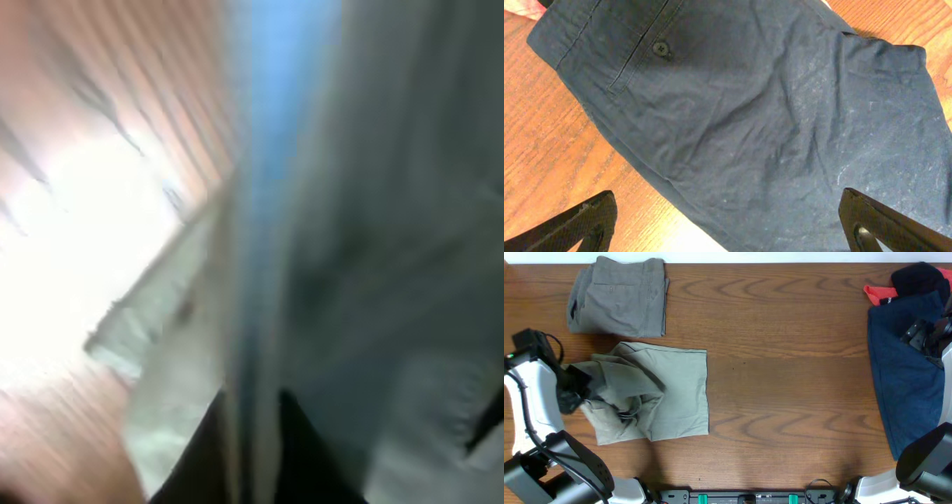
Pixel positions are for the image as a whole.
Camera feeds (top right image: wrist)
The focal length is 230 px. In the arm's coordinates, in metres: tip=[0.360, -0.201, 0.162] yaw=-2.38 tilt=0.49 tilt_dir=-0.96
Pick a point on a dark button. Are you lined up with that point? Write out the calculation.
Dark button: at (660, 48)
Where the gripper would land: (715, 165)
Offset right in the image ≈ -0.059 m
Offset up in the image ≈ 0.121 m
Image right, in the arm's axes = (cos(yaw), sin(yaw)) = (cos(-2.38), sin(-2.38)) = (-0.724, -0.690)
Image up, in the arm's axes = (-sin(yaw), cos(yaw)) = (0.690, -0.724)
Move = offset right · image right + offset up · image up = -0.059 · (-0.724, -0.690) + 0.121 · (0.690, -0.724) = (0.126, -0.047) m
New position = tip + move = (0.360, -0.201) + (0.126, -0.047) = (0.486, -0.248) m
Distance to move = √(0.126² + (-0.047)²) = 0.134 m
Lined up (within 0.02 m)? 0.134 ≥ 0.02, so no
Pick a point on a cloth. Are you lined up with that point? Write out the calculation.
Cloth: at (770, 119)
Where the gripper would land: (715, 165)
Offset right in the image ≈ 0.059 m
Offset up in the image ≈ 0.050 m
Image right, in the arm's axes = (cos(yaw), sin(yaw)) = (cos(-2.38), sin(-2.38)) = (-0.724, -0.690)
Image up, in the arm's axes = (-sin(yaw), cos(yaw)) = (0.690, -0.724)
Move = offset right · image right + offset up · image up = 0.059 · (-0.724, -0.690) + 0.050 · (0.690, -0.724) = (-0.008, -0.077) m
New position = tip + move = (0.360, -0.201) + (-0.008, -0.077) = (0.352, -0.278) m
Distance to move = √((-0.008)² + (-0.077)²) = 0.077 m
Lined up (within 0.02 m)? 0.077 ≥ 0.02, so no
